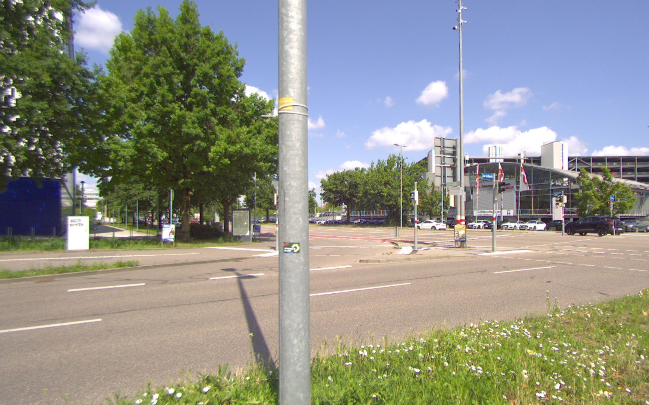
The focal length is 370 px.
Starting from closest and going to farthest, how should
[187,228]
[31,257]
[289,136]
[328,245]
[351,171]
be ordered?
1. [289,136]
2. [31,257]
3. [328,245]
4. [187,228]
5. [351,171]

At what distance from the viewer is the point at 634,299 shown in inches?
216

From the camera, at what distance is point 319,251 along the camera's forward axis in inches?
674

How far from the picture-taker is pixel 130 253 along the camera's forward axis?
48.8ft

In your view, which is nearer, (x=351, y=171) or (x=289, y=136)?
(x=289, y=136)

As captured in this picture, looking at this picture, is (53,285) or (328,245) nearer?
(53,285)

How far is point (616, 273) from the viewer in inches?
361

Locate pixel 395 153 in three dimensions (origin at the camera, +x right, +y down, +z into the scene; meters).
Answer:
(13.31, -8.78, 68.40)

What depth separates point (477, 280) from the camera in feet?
26.9

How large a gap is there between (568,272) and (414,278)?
431cm

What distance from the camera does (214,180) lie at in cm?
2541

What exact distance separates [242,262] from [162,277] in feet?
10.9

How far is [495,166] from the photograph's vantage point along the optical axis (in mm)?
47938

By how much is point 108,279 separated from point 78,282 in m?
0.62

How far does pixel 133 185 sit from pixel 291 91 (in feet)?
207

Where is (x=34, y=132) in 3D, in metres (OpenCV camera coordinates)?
(-15.84, -3.65, 20.87)

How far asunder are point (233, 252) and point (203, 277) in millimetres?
7056

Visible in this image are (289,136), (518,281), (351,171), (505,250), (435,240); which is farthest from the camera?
(351,171)

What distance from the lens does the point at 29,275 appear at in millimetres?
10045

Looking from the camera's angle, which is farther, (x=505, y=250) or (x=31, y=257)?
(x=505, y=250)

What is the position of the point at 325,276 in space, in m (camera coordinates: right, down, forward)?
(0.02, 1.77, 9.15)

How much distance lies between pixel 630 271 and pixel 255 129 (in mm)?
22299

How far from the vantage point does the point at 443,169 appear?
21934 mm
